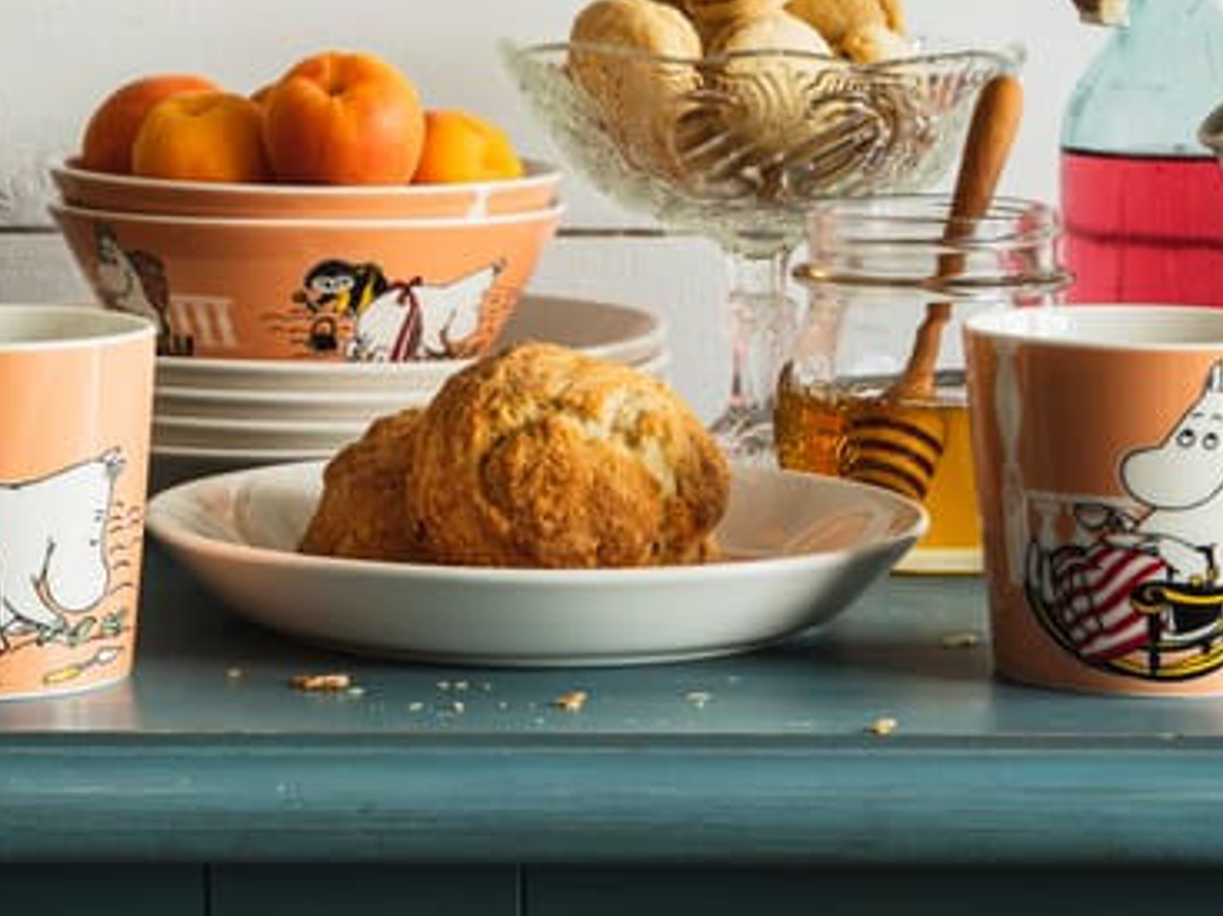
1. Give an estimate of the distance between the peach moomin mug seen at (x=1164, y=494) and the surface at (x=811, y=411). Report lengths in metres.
Approx. 0.164 metres.
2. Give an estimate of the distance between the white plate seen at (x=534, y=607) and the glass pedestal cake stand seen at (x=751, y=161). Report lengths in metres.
Approx. 0.248 metres.
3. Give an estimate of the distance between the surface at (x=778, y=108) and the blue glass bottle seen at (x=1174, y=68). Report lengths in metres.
Approx. 0.129 metres.
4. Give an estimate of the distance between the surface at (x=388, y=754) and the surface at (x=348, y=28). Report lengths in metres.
Approx. 0.496 metres.
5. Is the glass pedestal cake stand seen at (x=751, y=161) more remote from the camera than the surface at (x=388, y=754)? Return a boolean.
True
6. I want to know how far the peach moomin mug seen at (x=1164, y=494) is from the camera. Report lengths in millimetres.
Approx. 1103 millimetres.
